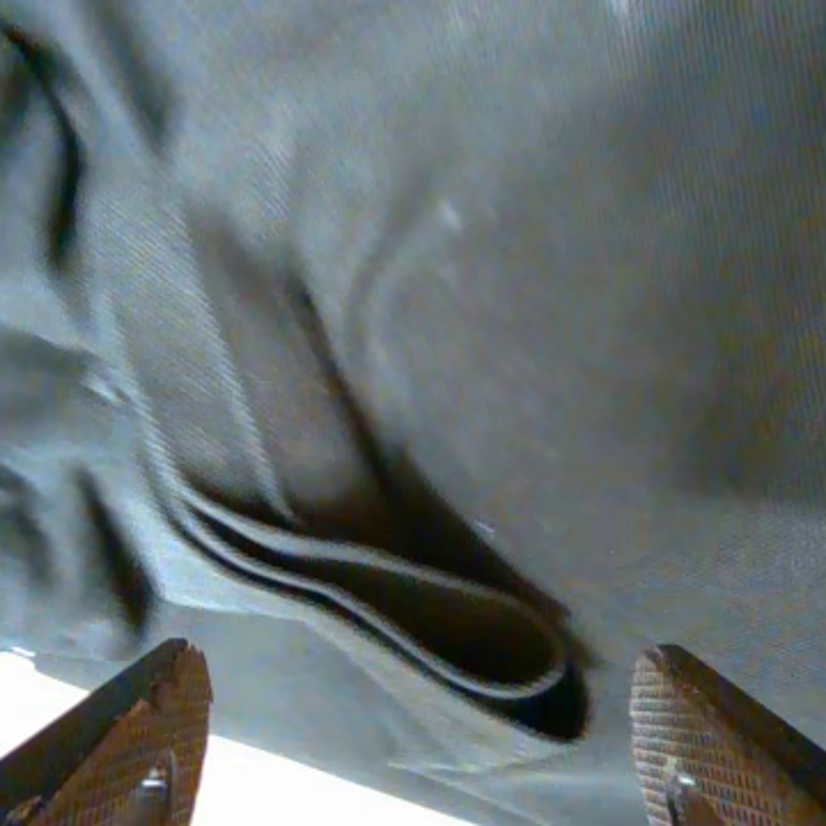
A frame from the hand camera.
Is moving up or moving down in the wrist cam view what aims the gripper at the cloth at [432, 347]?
Up
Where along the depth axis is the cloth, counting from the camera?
13.6 cm
